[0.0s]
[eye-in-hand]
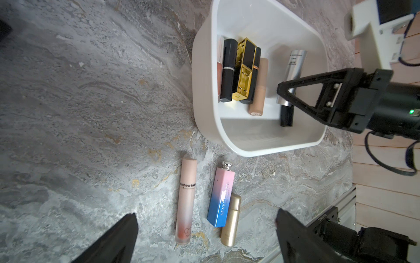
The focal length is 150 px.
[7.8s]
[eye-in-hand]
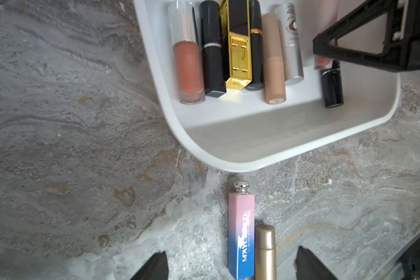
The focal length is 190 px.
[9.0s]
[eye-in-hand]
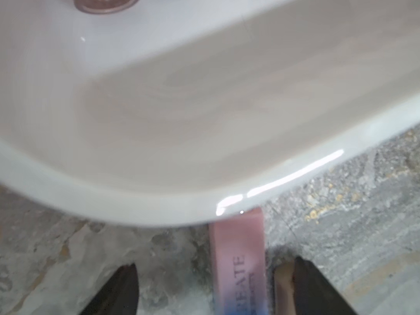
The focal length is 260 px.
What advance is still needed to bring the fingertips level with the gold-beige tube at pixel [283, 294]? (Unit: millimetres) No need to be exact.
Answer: Counting only the direction the gripper points, the gold-beige tube at pixel [283, 294] is ahead of the jaw tips by 6 mm.
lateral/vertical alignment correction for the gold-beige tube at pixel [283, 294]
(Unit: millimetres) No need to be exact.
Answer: Depth aside, aligning with the gold-beige tube at pixel [283, 294] needs a move of 29 mm to the right and 21 mm down.
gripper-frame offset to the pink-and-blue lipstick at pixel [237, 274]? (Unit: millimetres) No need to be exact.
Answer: In the end effector's own frame, reaching the pink-and-blue lipstick at pixel [237, 274] takes a move of 8 mm to the right, 3 mm down and 1 mm forward.
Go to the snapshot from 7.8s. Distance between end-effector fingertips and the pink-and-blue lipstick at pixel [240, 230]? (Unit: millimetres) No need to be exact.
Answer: The pink-and-blue lipstick at pixel [240, 230] is located 70 mm from the end effector's fingertips.
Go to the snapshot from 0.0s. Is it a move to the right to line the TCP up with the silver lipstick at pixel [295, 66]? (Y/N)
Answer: Y
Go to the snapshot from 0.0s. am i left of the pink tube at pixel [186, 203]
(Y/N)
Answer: N
